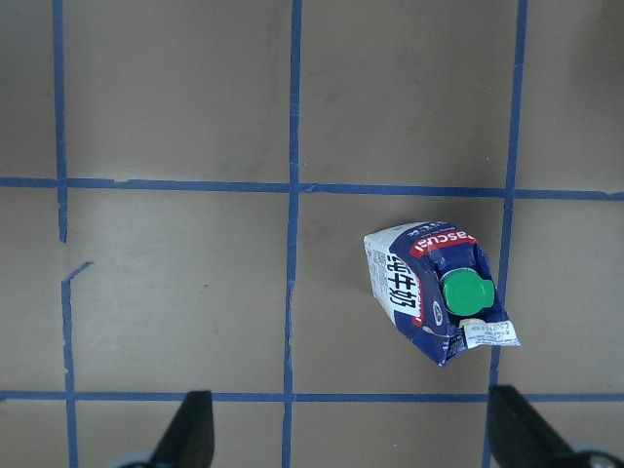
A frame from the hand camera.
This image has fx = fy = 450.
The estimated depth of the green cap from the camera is 12.2 inches.
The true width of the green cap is 1.4 inches.
